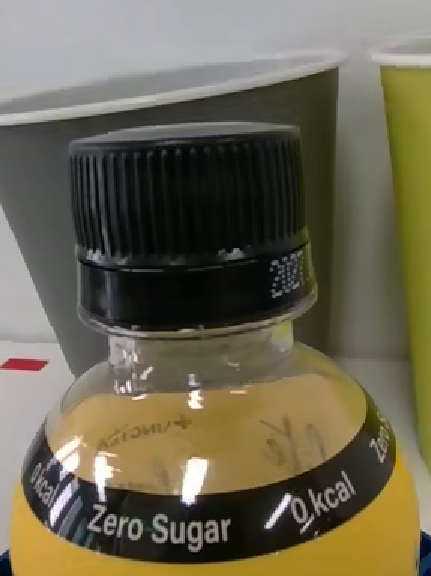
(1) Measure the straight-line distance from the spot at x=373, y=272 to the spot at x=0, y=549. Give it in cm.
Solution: They're about 30.9 cm apart.
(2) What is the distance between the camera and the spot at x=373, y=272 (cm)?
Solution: 43.7 cm from the camera.
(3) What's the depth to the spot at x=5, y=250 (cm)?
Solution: The spot at x=5, y=250 sits about 54.3 cm away.
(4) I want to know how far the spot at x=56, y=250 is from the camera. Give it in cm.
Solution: That's 29.6 cm.
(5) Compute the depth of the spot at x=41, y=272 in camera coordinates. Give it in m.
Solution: The spot at x=41, y=272 sits about 0.320 m away.
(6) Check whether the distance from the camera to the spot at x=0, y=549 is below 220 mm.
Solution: nope
